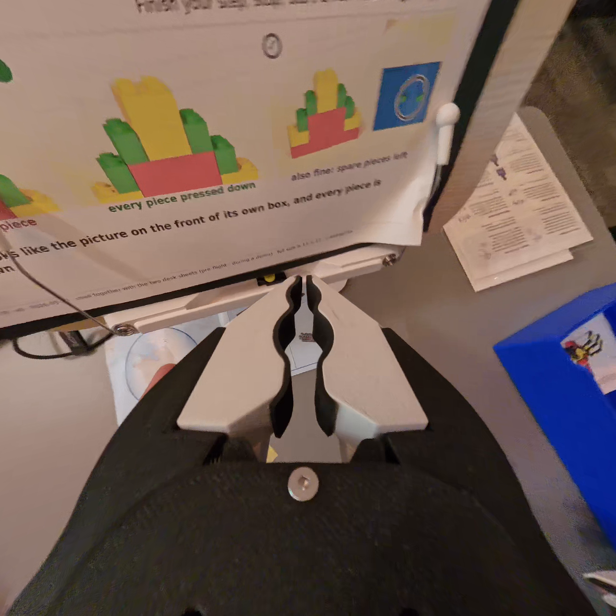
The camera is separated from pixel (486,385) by 330 mm.
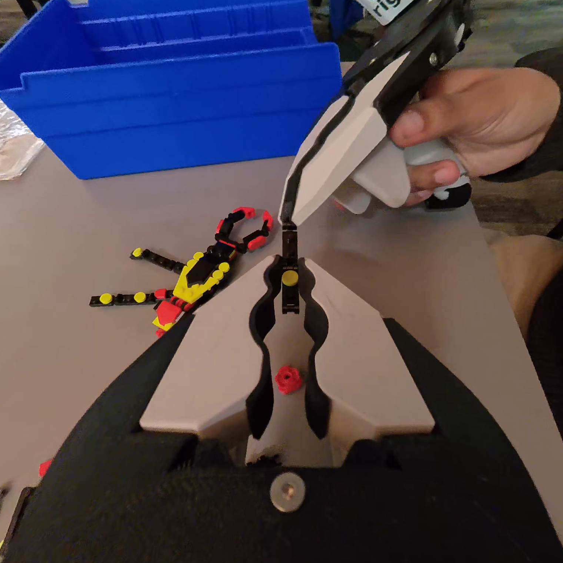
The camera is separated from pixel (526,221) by 1173 mm.
